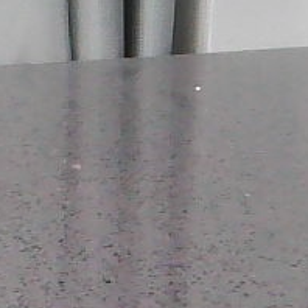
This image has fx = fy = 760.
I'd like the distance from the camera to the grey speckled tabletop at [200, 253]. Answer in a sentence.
The distance from the camera to the grey speckled tabletop at [200, 253] is 36.3 cm.
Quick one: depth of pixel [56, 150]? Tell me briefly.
Pixel [56, 150] appears at a camera distance of 49.5 cm.
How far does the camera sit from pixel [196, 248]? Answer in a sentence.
From where the picture was taken, pixel [196, 248] is about 36.8 cm away.
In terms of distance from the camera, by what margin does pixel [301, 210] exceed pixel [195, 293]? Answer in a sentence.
Along the optical axis, pixel [301, 210] lies beyond pixel [195, 293] by 8.7 cm.
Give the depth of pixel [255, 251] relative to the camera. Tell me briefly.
From the lens, pixel [255, 251] is about 36.6 cm away.
